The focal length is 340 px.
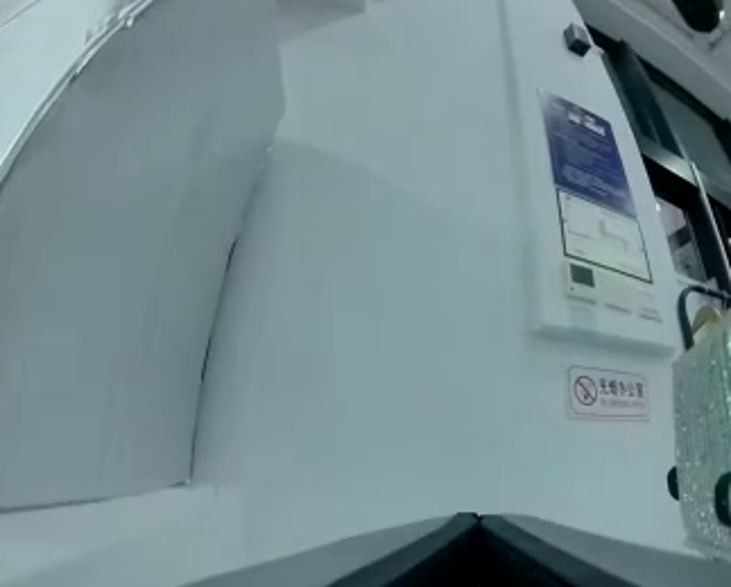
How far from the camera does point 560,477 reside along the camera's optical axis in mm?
505

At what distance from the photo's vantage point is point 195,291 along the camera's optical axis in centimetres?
46.1

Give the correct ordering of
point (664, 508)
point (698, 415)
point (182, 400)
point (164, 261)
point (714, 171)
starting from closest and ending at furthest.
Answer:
point (698, 415), point (164, 261), point (182, 400), point (664, 508), point (714, 171)

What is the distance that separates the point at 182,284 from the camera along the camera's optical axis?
424mm

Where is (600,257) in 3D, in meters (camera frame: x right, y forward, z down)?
(0.549, 0.691, -0.107)

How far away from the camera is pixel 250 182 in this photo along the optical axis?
1.967 ft

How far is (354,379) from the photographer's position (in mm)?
553

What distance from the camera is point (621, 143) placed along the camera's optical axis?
93.3 centimetres

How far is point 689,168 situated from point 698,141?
5.129 feet

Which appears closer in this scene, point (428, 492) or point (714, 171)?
point (428, 492)

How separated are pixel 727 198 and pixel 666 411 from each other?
6.893 feet

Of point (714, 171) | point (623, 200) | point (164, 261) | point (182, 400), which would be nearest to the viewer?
point (164, 261)

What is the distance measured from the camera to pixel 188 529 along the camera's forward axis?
42.2cm

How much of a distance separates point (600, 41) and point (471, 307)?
3.513 metres

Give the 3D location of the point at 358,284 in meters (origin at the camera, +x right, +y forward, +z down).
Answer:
(-0.013, 0.628, -0.016)

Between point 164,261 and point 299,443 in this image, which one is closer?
point 164,261

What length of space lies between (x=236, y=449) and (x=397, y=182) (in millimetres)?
588

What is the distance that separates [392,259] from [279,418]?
0.343 m

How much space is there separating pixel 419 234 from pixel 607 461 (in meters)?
0.620

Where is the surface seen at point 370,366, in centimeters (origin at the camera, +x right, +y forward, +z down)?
(0.5, 56.5, 11.9)

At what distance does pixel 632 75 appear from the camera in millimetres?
2106

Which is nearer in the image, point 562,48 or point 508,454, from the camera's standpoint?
point 508,454

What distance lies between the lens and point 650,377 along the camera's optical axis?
616 mm
